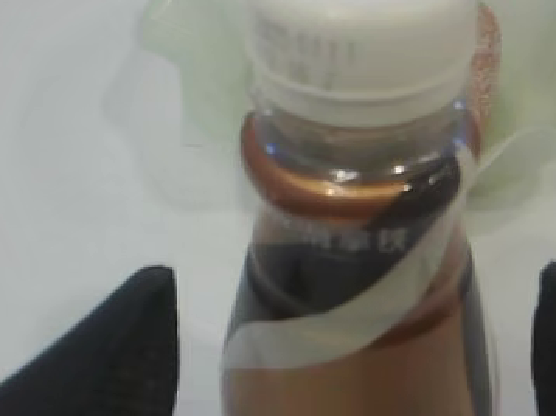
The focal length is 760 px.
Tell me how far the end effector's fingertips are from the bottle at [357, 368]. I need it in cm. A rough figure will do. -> approximately 1 cm
